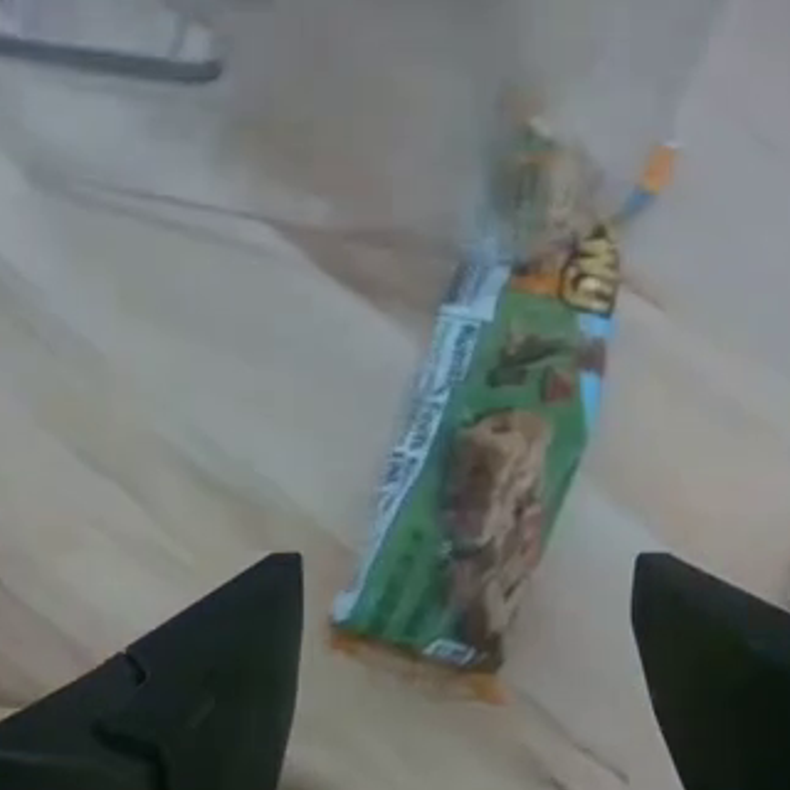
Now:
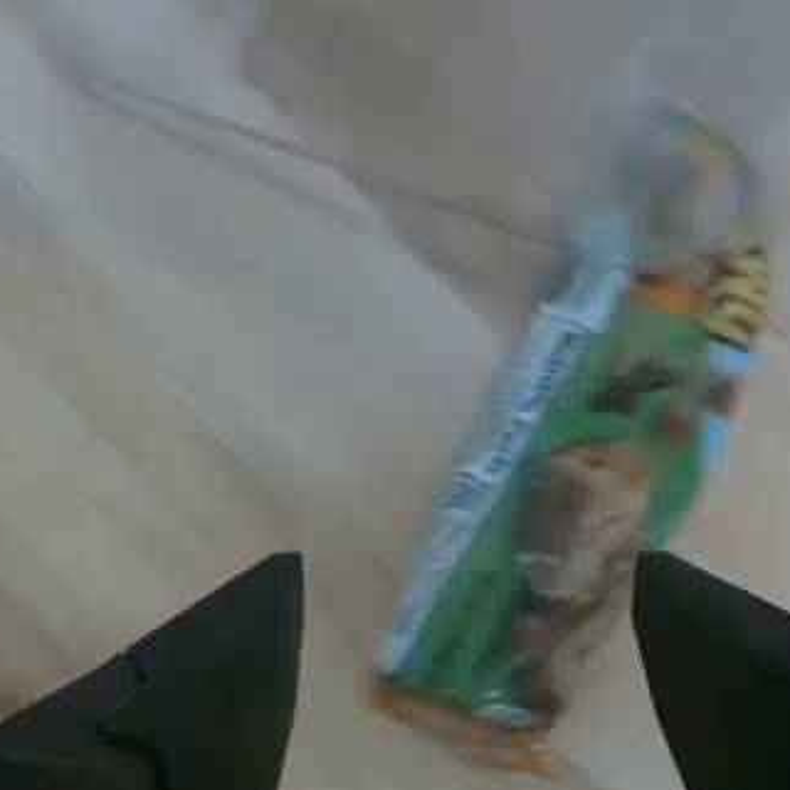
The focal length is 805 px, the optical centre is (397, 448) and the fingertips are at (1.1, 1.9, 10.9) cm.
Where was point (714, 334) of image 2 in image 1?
[578, 307]
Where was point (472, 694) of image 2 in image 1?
[416, 634]
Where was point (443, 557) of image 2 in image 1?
[381, 524]
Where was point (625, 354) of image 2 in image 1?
[512, 335]
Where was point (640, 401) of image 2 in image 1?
[528, 371]
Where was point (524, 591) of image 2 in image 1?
[451, 542]
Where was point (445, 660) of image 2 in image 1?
[388, 606]
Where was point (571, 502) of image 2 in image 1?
[486, 464]
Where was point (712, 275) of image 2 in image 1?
[568, 259]
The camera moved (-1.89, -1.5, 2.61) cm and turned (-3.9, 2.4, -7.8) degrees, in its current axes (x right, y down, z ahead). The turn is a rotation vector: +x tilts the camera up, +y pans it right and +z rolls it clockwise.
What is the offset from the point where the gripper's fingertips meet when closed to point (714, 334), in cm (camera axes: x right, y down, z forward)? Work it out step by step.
In image 1: (578, 307)
Lens distortion: small
Corrected for the turn = (578, 307) rotated by (3.9, -2.4, 7.8) degrees = (566, 275)
Disparity in x = 566 - 714 = -148 px
Pixels from centre = 566 - 397 = 169 px
Depth = (focal length * move right - pixels from centre * move ahead) / disparity = (805 * (-1.89) - 169 * 2.61) / (-148) = (-1521.45 - 441.09) / (-148) = -1962.54 / (-148) = 13.3 cm
Right of the camera = (x - centre x) * depth / focal length = (714 - 397) * 13.3 / 805 = 5.2 cm
Down from the camera = (y - centre y) * depth / focal length = (334 - 448) * 13.3 / 805 = -1.9 cm
From the fingertips = (right, down, depth) - fingertips = (5.2, -1.9, 13.3) - (1.1, 1.9, 10.9) = (4.1, -3.8, 2.4) cm
Would closing now pinch that exact spot? no
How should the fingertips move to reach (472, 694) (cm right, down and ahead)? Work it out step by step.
In image 1: (416, 634)
Lens distortion: small
Corrected for the turn = (416, 634) rotated by (3.9, -2.4, 7.8) degrees = (361, 576)
Disparity in y = 576 - 694 = -118 px
Pixels from centre = 576 - 448 = 128 px
Depth = (focal length * move down - pixels from centre * move ahead) / disparity = (805 * (-1.5) - 128 * 2.61) / (-118) = (-1207.5 - 334.08) / (-118) = -1541.58 / (-118) = 13.1 cm
Right of the camera = (x - centre x) * depth / focal length = (472 - 397) * 13.1 / 805 = 1.2 cm
Down from the camera = (y - centre y) * depth / focal length = (694 - 448) * 13.1 / 805 = 4.0 cm
From the fingertips = (right, down, depth) - fingertips = (1.2, 4.0, 13.1) - (1.1, 1.9, 10.9) = (0.1, 2.1, 2.2) cm
Would closing now pinch that exact spot? no
